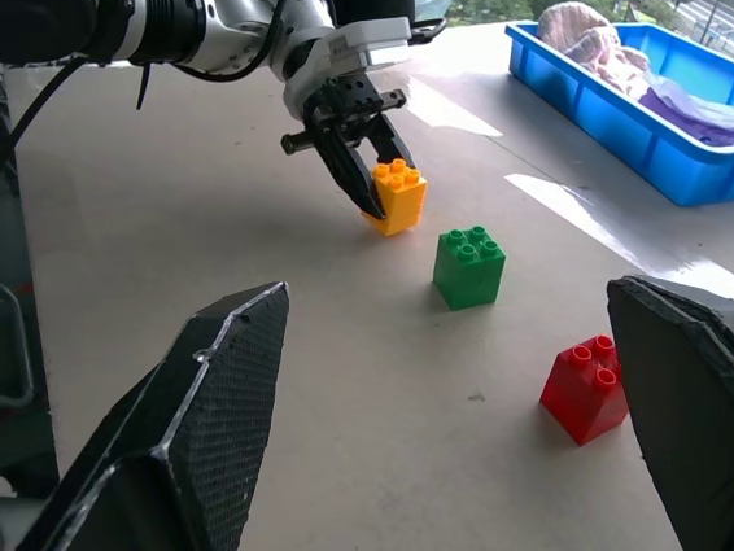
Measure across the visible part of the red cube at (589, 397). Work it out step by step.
True span ≈ 4.3 cm
Opposite edges: (565, 350), (606, 431)
Span in the image = √((606 - 565)² + (431 - 350)²) = 91 px
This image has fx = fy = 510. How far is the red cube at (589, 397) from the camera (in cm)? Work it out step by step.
Depth = focal length × true span / span in the image = 510 × 4.3 / 91 = 24.1 cm
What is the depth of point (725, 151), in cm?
40.7
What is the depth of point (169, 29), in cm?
31.3
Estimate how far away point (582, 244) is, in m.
0.38
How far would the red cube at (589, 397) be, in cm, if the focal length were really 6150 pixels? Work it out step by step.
Depth = focal length × true span / span in the image = 6150 × 4.3 / 91 = 290.6 cm
